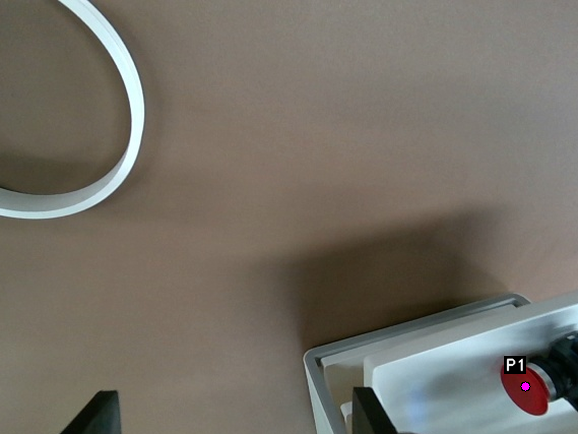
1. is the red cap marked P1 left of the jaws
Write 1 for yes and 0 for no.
0
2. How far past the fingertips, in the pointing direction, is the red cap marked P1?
Approximately 0.144 metres.
